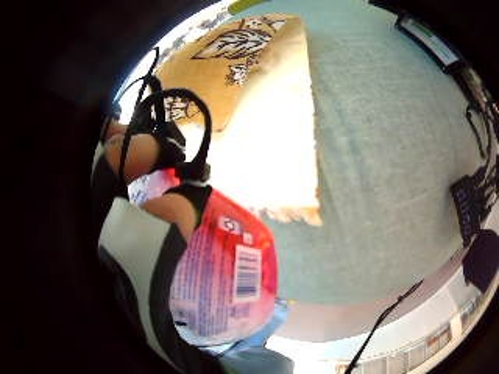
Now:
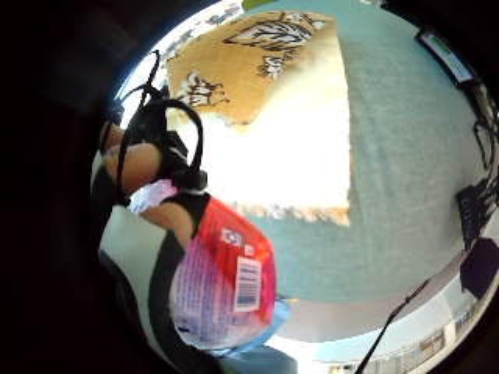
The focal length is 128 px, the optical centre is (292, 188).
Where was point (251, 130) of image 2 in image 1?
[225, 136]
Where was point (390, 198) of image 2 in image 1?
[368, 194]
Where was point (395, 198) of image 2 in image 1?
[374, 194]
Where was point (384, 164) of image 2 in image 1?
[357, 157]
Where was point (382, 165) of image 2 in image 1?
[355, 159]
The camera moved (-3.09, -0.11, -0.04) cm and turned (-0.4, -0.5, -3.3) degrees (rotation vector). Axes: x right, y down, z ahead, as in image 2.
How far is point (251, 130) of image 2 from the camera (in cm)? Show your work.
In image 1: (225, 136)
Lens distortion: too large to triangulate
Depth by eye ≈ 14.3 cm
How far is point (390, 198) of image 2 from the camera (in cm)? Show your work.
In image 1: (368, 194)
Lens distortion: too large to triangulate
Depth by eye ≈ 11.2 cm
